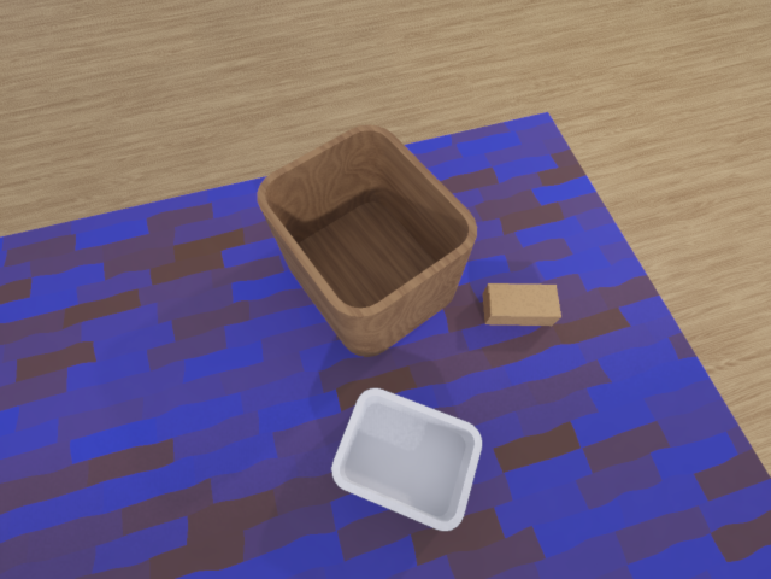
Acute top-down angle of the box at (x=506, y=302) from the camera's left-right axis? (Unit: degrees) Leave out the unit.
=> 1
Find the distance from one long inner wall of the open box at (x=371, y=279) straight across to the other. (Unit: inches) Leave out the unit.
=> 4.1
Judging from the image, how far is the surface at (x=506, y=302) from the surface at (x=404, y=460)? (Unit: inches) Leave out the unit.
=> 5.8
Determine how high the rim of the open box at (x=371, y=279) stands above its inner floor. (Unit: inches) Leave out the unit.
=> 3.6
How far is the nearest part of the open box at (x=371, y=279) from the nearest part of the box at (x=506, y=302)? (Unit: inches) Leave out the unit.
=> 0.9
